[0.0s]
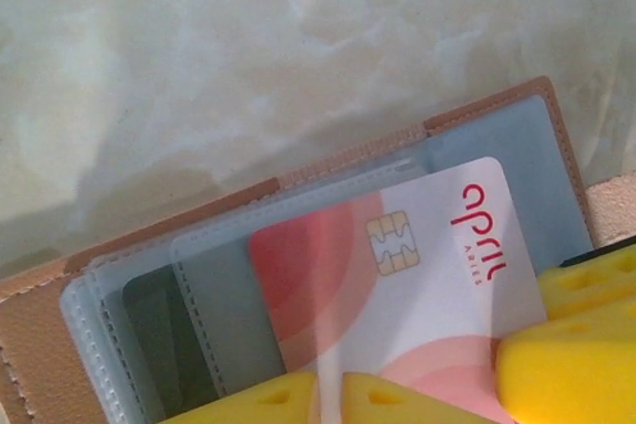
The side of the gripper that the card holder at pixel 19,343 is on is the left.
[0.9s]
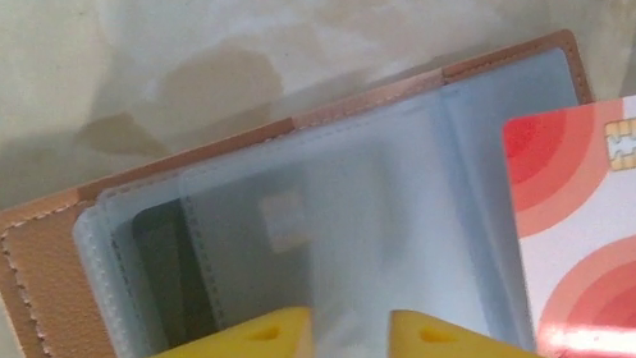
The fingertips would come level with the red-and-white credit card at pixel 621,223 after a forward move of 2.6 cm.
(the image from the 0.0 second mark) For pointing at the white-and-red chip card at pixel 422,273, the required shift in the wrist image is up.
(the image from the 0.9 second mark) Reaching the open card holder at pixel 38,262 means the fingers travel 5.2 cm left, 1.9 cm up and 0.3 cm back.
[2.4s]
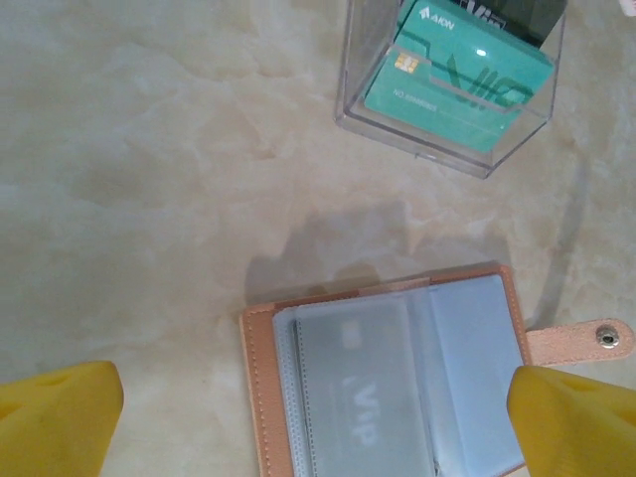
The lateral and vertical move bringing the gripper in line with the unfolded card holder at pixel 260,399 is 2.2 cm left and 5.6 cm down.
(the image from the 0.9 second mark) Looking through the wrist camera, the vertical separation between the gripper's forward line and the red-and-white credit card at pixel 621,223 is 0.7 cm up.
